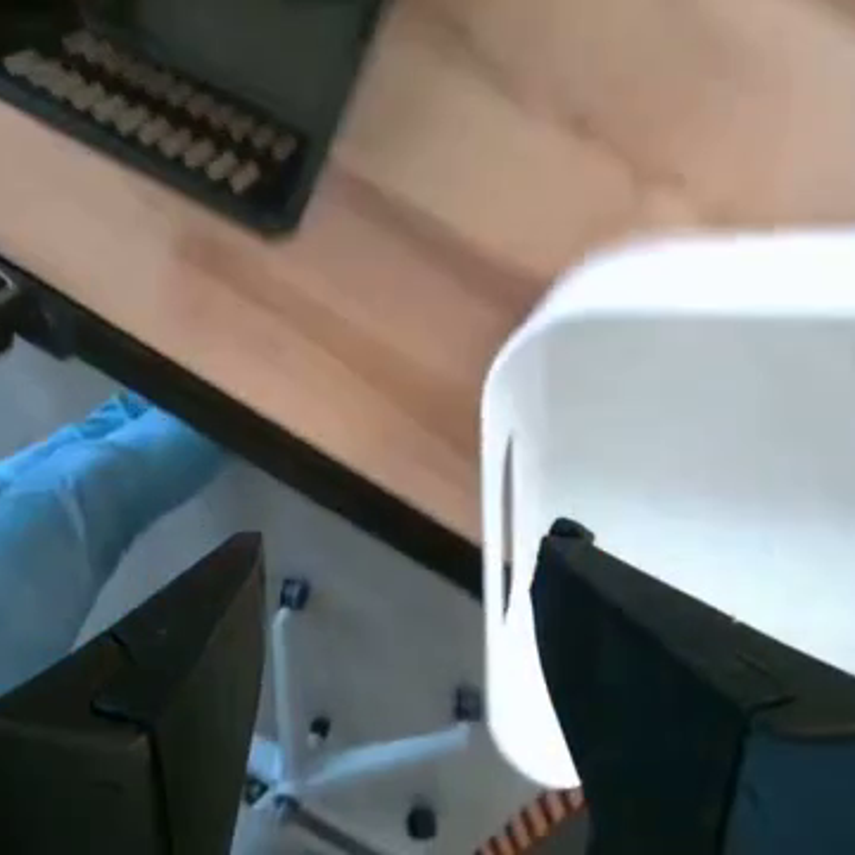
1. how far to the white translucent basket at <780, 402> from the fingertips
164 mm
